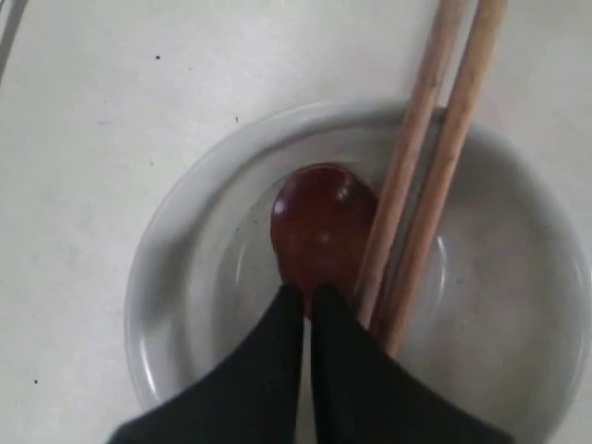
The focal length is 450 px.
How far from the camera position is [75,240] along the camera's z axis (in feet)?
0.59

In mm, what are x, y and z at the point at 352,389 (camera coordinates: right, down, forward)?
(9, 29, 71)

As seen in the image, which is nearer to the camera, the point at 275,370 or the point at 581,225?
the point at 275,370

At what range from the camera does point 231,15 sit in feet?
0.54

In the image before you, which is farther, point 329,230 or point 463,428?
point 329,230

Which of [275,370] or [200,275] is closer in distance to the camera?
[275,370]

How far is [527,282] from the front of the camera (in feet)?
0.49

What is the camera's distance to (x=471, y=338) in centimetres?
16.6

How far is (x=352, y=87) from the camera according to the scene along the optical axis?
0.17m

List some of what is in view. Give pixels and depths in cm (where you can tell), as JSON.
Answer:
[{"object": "bowl", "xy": [185, 277], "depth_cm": 15.4}, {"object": "dark red spoon", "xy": [325, 220], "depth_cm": 15.1}, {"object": "chopsticks", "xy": [436, 166]}]

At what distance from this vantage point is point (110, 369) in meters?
0.19

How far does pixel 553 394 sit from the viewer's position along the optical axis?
13.7 centimetres

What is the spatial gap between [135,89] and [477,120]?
128 mm

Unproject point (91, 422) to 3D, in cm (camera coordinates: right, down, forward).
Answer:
(-8.5, 9.1, 19.2)

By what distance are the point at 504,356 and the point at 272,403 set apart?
116 mm

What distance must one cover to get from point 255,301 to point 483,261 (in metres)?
0.08

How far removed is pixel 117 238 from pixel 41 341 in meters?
0.06

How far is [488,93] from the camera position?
0.17 meters
